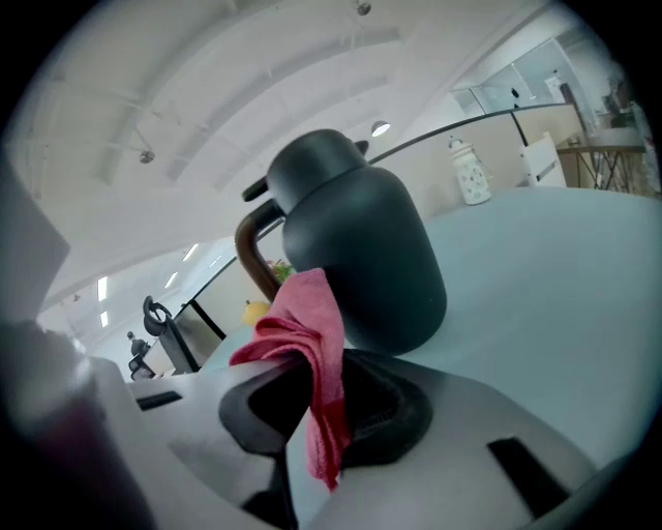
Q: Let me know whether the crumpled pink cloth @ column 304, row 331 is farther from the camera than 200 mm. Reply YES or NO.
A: NO
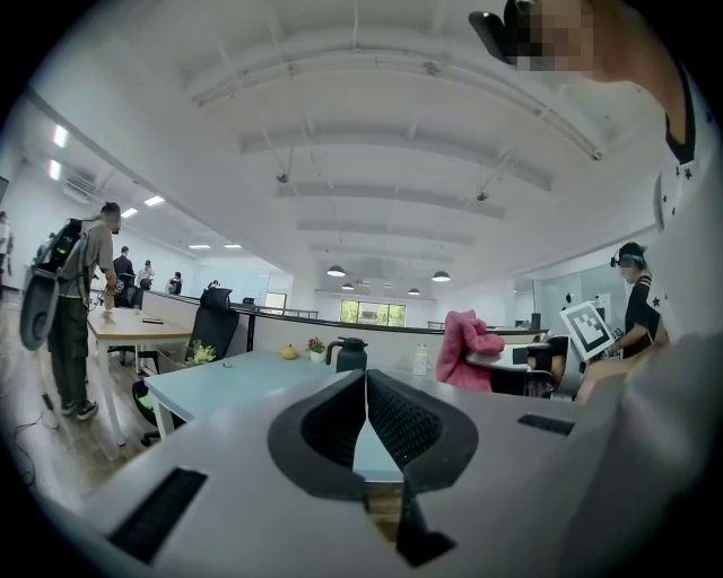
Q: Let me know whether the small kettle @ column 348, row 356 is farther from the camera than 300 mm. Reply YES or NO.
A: YES
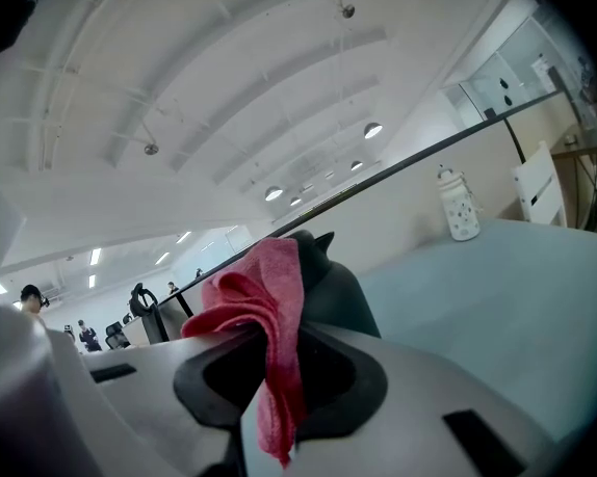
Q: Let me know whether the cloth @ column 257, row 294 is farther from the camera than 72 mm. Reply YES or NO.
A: YES
